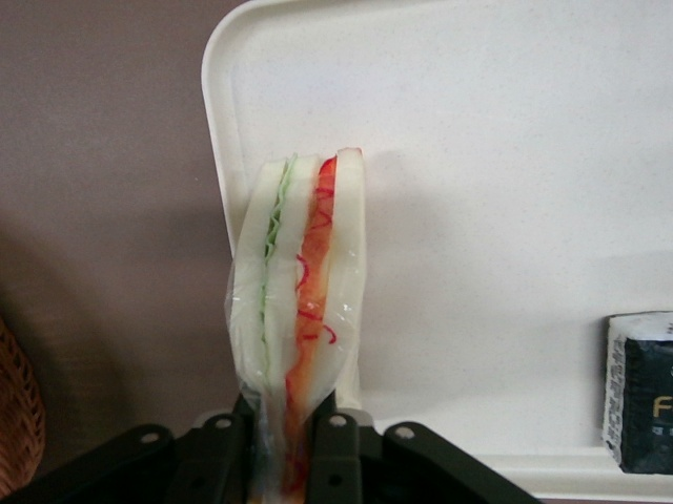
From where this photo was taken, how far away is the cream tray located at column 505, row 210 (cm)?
About 19.9 cm.

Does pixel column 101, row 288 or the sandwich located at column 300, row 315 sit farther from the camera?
Pixel column 101, row 288.

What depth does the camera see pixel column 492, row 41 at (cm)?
About 18.0 cm.

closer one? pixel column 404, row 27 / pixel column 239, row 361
Pixel column 239, row 361.

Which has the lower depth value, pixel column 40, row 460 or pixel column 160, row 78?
Pixel column 160, row 78.

